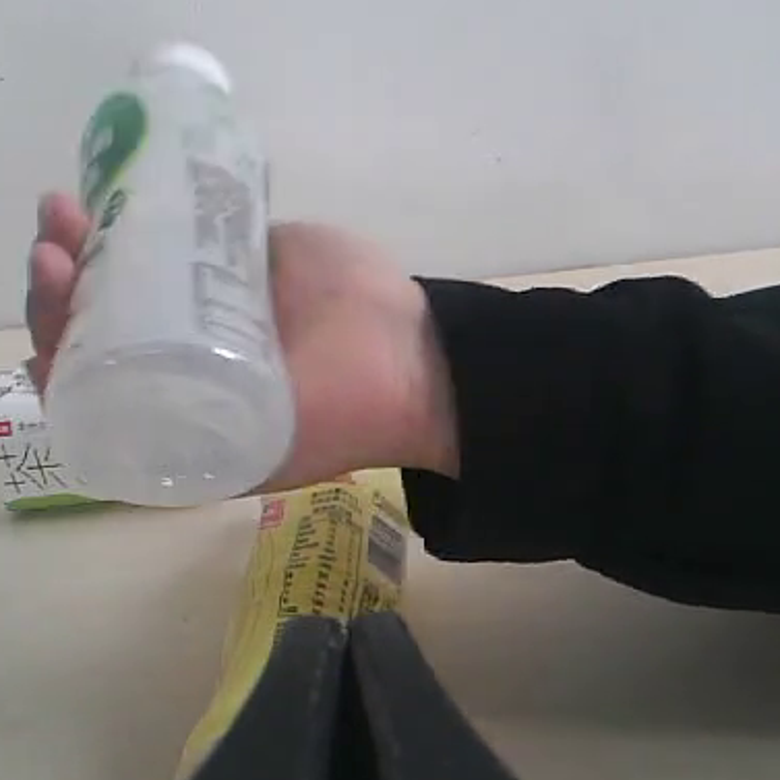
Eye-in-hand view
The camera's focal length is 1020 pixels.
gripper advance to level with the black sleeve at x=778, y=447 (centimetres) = 14.5
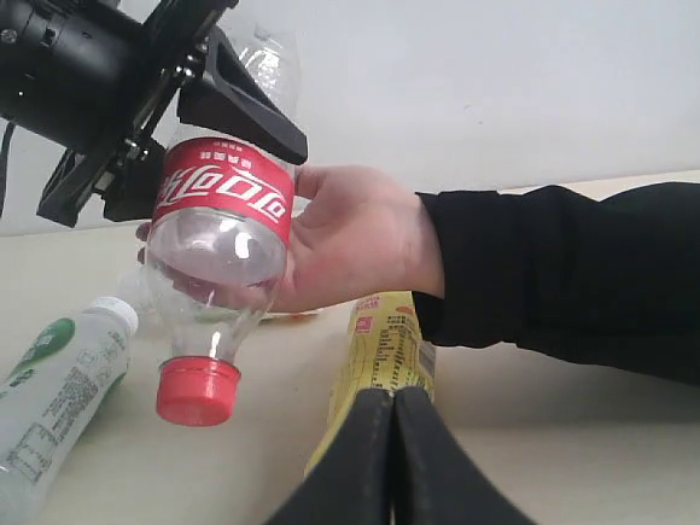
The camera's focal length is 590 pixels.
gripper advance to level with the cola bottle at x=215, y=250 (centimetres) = 11.8
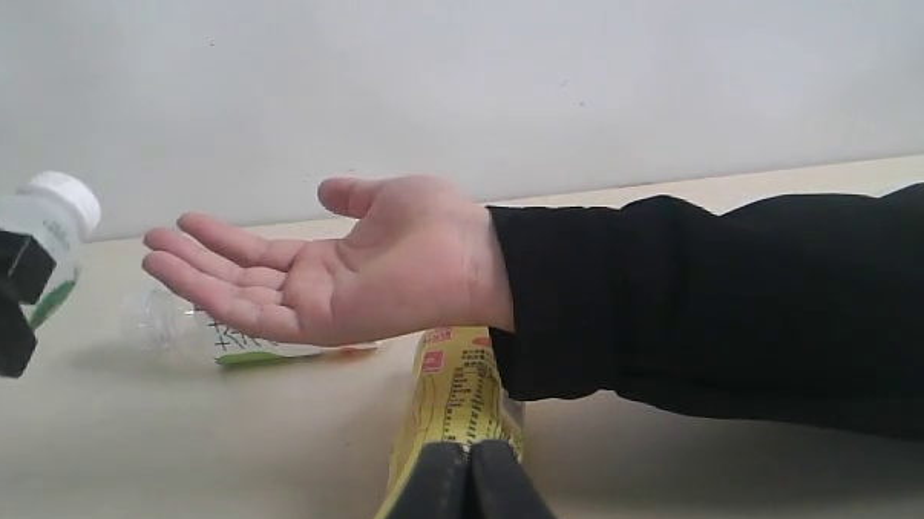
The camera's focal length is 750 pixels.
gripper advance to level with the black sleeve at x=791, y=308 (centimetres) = 15.5
